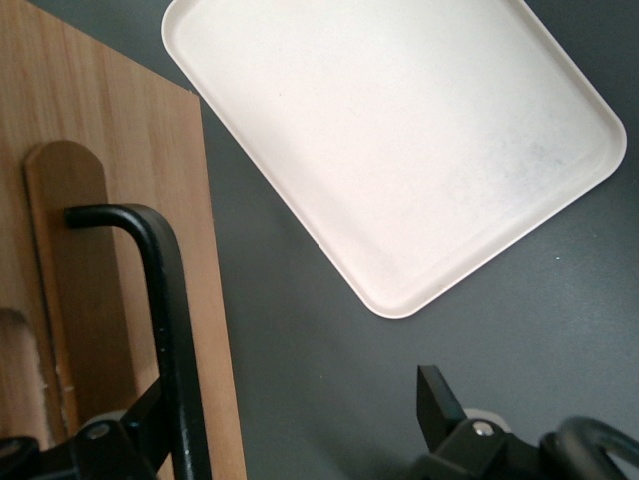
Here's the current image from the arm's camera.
distance camera the spot at pixel (x=468, y=230)
(Unit: millimetres) Just the number.
365
hey which is further back, the spot at pixel (x=355, y=113) or the spot at pixel (x=216, y=437)
spot at pixel (x=355, y=113)
In terms of depth, which comes first from the camera: the spot at pixel (x=17, y=189) or the spot at pixel (x=610, y=275)?
spot at pixel (x=17, y=189)
From the camera, how far is the spot at pixel (x=233, y=355)? (Unit: millimetres) Just the number.
426
How far does the spot at pixel (x=468, y=230) sit from the spot at pixel (x=17, y=189)? (Unit: millimetres) Just the number.
339
Tell me how far it is between the spot at pixel (x=610, y=275) and the spot at pixel (x=216, y=437). (Unit: millimetres) Just the number.
358
Quick one: depth of the spot at pixel (x=542, y=211)? (Unit: millimetres) Just the number.
351
How far from the spot at pixel (x=233, y=355) is the spot at pixel (x=355, y=113)? (Unit: millimetres) Just the number.
288
